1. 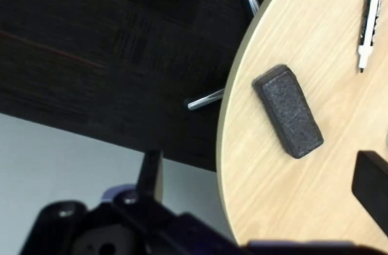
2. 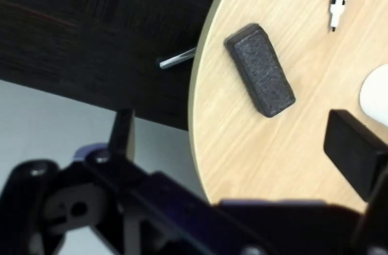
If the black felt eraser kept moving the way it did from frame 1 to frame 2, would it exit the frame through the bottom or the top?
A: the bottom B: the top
B
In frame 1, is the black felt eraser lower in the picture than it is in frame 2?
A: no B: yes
B
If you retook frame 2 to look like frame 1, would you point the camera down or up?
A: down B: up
B
